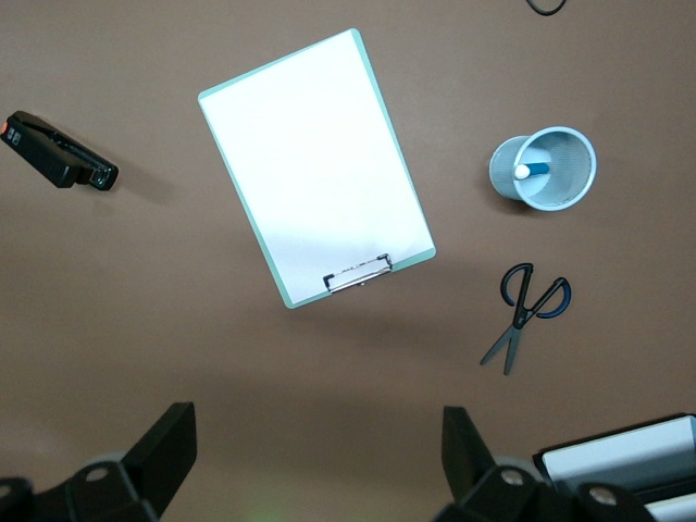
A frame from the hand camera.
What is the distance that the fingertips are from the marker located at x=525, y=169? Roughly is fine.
The marker located at x=525, y=169 lies roughly 37 cm from the fingertips.

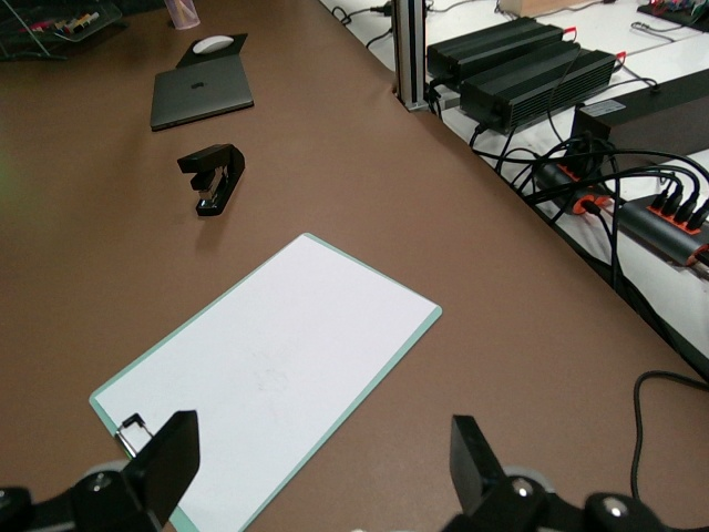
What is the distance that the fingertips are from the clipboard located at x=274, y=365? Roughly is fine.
The clipboard located at x=274, y=365 lies roughly 28 cm from the fingertips.

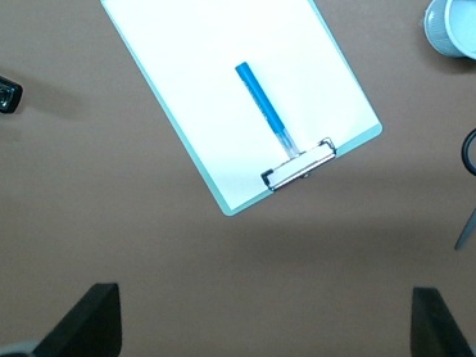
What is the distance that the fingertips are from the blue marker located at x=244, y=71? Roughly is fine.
The blue marker lies roughly 44 cm from the fingertips.

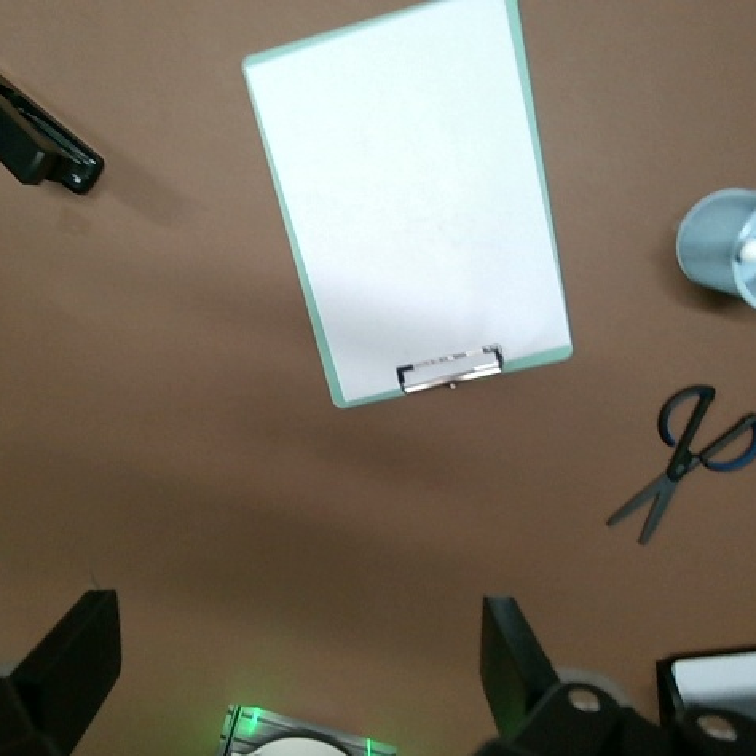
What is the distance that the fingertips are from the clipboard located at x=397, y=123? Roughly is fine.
The clipboard lies roughly 44 cm from the fingertips.

